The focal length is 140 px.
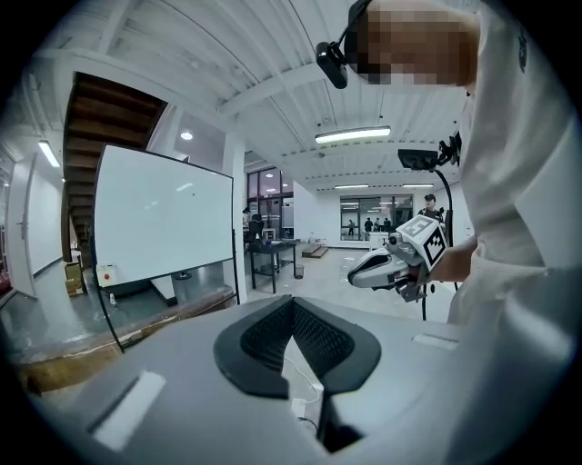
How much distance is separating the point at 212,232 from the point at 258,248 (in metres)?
1.17

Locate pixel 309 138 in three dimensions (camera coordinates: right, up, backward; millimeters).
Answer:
(402, 1829, -2390)

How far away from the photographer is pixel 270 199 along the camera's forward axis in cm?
513.1

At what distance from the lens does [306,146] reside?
267.6 centimetres

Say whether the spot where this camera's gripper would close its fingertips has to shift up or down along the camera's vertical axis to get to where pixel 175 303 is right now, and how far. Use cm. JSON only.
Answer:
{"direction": "down", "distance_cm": 77.1}

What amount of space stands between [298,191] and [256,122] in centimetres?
334.8

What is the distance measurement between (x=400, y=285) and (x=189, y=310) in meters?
1.77

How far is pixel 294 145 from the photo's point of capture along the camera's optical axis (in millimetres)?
2690

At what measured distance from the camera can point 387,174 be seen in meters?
3.67

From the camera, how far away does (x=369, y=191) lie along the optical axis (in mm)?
4584

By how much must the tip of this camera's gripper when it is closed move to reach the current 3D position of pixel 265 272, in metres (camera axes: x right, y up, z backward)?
(-0.433, -0.685, -2.237)

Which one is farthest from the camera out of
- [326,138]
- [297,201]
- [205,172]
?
[297,201]

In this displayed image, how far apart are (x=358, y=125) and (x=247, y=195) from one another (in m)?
4.54

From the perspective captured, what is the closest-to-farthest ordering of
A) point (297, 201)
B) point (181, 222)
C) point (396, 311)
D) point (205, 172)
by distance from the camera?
point (181, 222) < point (205, 172) < point (396, 311) < point (297, 201)

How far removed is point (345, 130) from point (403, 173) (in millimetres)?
3354

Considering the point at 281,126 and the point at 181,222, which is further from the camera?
the point at 281,126

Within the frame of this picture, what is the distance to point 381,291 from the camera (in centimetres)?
204.8

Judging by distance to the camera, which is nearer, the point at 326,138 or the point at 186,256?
the point at 186,256

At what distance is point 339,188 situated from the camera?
4840mm

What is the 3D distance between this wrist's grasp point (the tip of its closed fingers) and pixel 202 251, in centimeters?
126.1

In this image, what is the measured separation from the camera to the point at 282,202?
16.872 feet

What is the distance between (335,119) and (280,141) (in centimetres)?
115.8

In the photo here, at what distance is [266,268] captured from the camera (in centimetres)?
264.0

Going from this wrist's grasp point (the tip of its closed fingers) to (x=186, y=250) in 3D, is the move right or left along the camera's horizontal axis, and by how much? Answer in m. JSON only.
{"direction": "left", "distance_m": 0.837}

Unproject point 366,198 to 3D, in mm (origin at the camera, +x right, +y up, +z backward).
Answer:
(2885, 1221, -4638)

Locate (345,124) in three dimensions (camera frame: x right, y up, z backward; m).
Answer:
(0.947, 1.808, -1.892)

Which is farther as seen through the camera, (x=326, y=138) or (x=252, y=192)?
(x=252, y=192)
